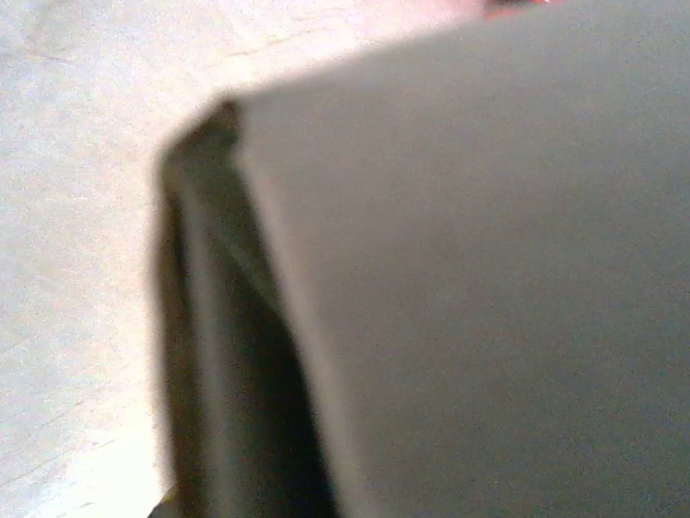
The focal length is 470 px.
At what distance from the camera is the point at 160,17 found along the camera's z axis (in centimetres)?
19.5

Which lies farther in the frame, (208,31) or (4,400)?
(208,31)

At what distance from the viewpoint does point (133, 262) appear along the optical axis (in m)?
0.20

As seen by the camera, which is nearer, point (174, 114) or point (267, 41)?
point (174, 114)

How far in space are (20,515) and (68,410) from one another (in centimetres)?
4.2

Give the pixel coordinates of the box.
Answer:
(512, 286)

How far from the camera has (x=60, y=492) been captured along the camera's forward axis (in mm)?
189

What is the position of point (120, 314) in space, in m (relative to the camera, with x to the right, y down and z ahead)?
(-0.095, 0.024, 0.198)

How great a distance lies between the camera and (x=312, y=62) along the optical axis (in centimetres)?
24.5

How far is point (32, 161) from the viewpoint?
0.17m

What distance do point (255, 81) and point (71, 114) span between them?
0.08m

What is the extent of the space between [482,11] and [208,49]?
21.8 centimetres

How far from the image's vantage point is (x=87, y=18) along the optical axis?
0.18 meters

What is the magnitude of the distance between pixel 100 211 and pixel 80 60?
0.189 ft

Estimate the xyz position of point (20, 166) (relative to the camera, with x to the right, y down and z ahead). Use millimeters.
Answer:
(-118, -34, 170)

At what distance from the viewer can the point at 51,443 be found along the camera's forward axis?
0.609ft

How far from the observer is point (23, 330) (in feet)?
0.58
